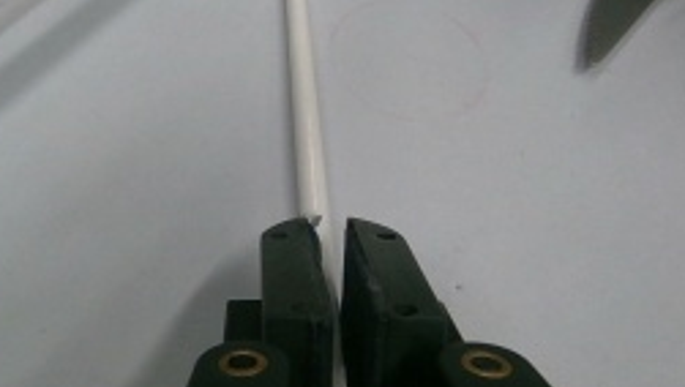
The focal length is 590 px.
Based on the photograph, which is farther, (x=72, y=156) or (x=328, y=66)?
(x=328, y=66)

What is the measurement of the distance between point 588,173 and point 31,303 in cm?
12.3

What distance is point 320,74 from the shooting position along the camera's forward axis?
0.14 metres

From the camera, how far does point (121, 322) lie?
0.11 m

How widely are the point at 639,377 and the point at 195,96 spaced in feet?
0.36

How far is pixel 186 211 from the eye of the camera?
0.12m

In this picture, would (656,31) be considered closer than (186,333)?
No

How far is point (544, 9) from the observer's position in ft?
0.55

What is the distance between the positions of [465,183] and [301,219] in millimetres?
42

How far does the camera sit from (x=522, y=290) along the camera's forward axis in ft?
0.41

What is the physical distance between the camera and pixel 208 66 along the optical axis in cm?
14.0

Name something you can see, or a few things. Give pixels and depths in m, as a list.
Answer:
- thin white stick (304, 96): 0.140 m

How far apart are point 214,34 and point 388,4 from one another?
0.154 ft

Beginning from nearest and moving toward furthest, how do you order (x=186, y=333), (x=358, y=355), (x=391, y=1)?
(x=358, y=355), (x=186, y=333), (x=391, y=1)

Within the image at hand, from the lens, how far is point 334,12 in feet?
0.51

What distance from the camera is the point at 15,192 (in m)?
0.12

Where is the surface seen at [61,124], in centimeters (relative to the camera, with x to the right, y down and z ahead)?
(-6.2, -1.5, 12.6)

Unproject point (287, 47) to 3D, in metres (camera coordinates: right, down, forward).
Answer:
(-0.014, -0.036, 0.147)
